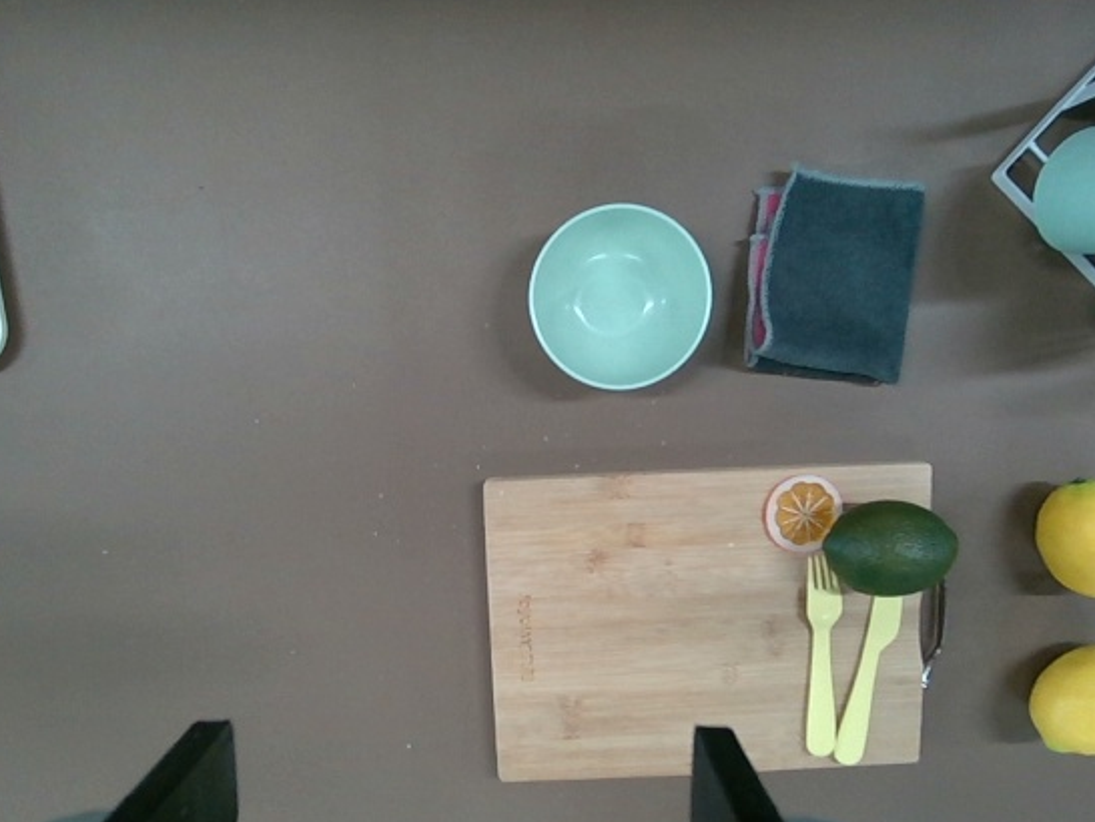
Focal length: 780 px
1. Looking at the pale green bowl located at x=622, y=289, how wide is it?
11.9 centimetres
2. depth from camera for the pale green bowl located at x=622, y=289
54.6 centimetres
3. Tell me the distance between the camera and the cutting board located at x=644, y=598.
58.1 centimetres
